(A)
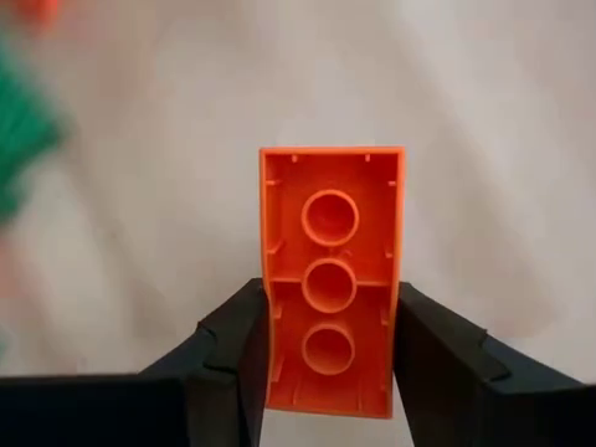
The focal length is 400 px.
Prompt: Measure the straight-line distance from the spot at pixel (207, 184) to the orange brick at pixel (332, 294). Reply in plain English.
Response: The spot at pixel (207, 184) and the orange brick at pixel (332, 294) sit about 12.7 centimetres from each other.

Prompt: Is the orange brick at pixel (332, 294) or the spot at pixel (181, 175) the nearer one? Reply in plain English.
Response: For the orange brick at pixel (332, 294) versus the spot at pixel (181, 175), closer to the camera is the orange brick at pixel (332, 294).

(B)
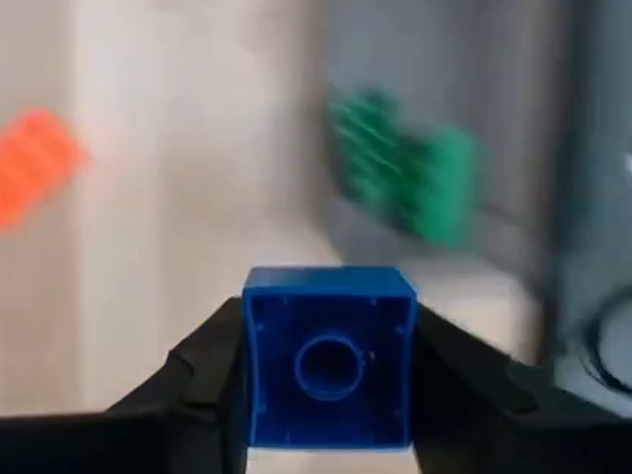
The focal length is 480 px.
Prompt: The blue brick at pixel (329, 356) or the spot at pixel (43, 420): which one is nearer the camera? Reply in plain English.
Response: Looking at the blue brick at pixel (329, 356) and the spot at pixel (43, 420), what sits nearer the lens is the spot at pixel (43, 420).

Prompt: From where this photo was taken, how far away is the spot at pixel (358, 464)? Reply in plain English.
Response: The spot at pixel (358, 464) lies at roughly 33.7 centimetres from the camera.

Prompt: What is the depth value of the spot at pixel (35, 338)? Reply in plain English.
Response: The distance from the camera to the spot at pixel (35, 338) is 27.4 centimetres.

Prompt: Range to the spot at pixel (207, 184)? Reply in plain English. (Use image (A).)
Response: The spot at pixel (207, 184) lies at roughly 20.3 centimetres from the camera.

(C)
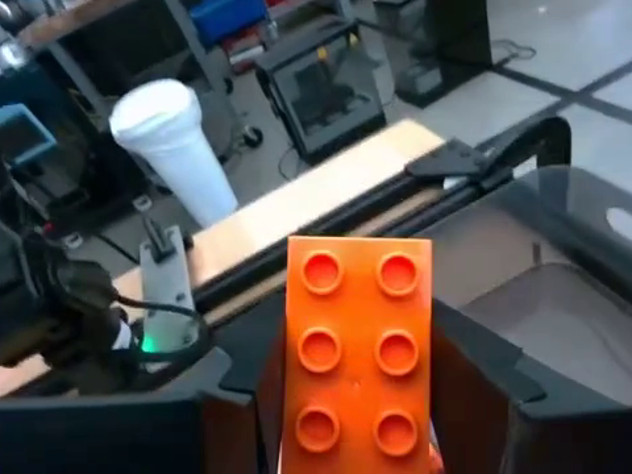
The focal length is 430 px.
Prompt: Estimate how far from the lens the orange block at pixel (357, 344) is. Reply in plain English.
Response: Measured from the camera, the orange block at pixel (357, 344) is 8.5 centimetres away.

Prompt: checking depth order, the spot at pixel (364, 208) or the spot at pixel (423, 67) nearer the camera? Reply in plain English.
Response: Measured from the camera, the closer of the spot at pixel (364, 208) and the spot at pixel (423, 67) is the spot at pixel (364, 208).

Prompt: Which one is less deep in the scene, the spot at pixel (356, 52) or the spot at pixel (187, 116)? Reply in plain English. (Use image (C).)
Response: Between the spot at pixel (356, 52) and the spot at pixel (187, 116), the one more in the foreground is the spot at pixel (187, 116).

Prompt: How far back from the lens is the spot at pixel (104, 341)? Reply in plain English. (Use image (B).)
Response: As far as I can tell, the spot at pixel (104, 341) is 28.3 centimetres from the camera.

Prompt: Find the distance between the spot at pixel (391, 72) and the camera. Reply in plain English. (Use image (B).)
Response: The depth of the spot at pixel (391, 72) is 29.7 centimetres.

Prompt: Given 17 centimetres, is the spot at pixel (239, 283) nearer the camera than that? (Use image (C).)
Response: nope

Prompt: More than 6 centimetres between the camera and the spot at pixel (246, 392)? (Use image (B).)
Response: yep

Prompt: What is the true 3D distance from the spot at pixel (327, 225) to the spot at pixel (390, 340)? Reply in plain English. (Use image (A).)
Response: Taking depth into account, the spot at pixel (327, 225) and the spot at pixel (390, 340) are 3.0 centimetres apart.

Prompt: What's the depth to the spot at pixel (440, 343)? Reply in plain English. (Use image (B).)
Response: The range from the camera to the spot at pixel (440, 343) is 8.2 centimetres.

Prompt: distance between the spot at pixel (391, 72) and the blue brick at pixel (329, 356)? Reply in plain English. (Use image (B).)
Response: The spot at pixel (391, 72) and the blue brick at pixel (329, 356) are 24.4 centimetres apart.

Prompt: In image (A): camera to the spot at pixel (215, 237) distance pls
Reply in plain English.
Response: Relative to the camera, the spot at pixel (215, 237) sits at a depth of 20.1 centimetres.

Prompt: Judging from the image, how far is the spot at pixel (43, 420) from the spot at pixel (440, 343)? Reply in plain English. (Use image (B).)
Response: The estimated distance from the spot at pixel (440, 343) to the spot at pixel (43, 420) is 6.3 centimetres.

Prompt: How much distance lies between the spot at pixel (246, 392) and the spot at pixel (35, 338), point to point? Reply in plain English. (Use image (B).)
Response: The 3D distance between the spot at pixel (246, 392) and the spot at pixel (35, 338) comes to 25.1 centimetres.

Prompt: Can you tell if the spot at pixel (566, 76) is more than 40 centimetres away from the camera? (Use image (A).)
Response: nope

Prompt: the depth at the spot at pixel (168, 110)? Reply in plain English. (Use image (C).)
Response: The spot at pixel (168, 110) appears at a camera distance of 155.7 centimetres.

